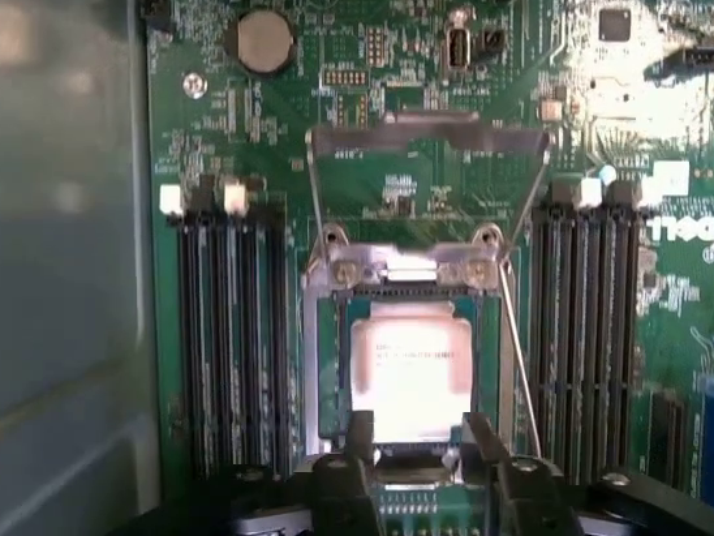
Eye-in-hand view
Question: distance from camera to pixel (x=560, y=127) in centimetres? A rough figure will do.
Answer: 18 centimetres

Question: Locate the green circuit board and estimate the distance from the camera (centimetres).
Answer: (x=414, y=197), 18 centimetres

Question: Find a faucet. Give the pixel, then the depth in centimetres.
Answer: Not in the image

